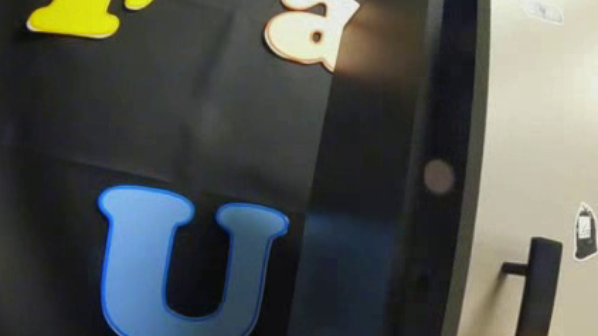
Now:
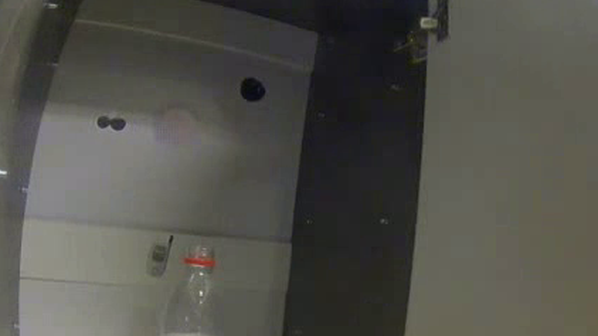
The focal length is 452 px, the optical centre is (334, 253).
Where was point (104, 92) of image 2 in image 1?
hidden
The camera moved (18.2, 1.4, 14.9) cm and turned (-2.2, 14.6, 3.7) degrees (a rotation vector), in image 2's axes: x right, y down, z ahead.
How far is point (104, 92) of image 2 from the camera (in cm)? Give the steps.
Match in image 1: hidden, so can't triangulate
Depth ≈ 47.6 cm
